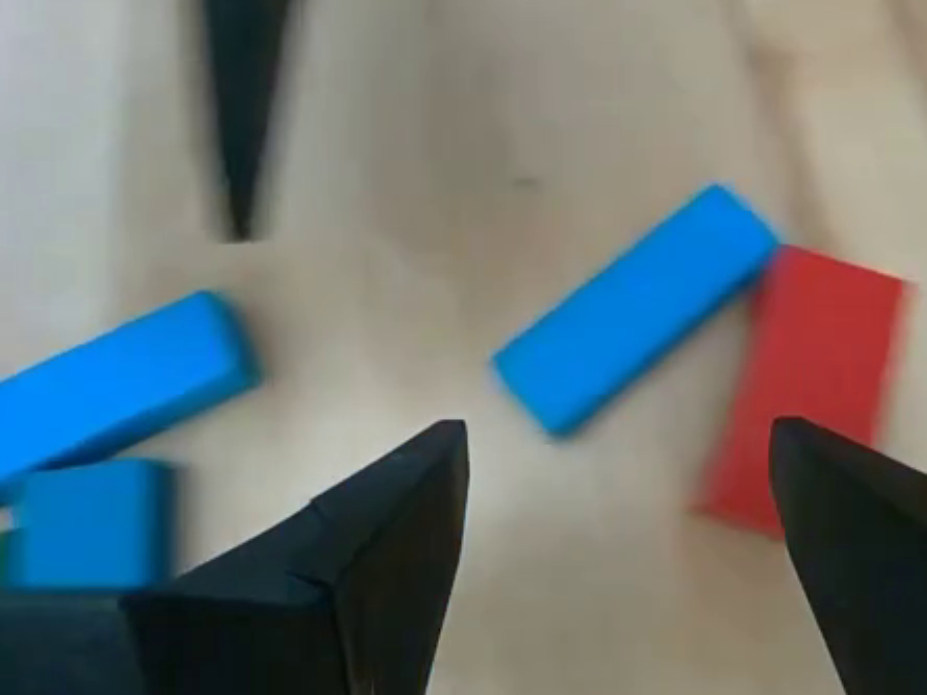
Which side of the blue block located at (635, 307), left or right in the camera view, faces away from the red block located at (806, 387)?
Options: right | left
left
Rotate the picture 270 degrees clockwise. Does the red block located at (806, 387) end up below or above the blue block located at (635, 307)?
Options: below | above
above
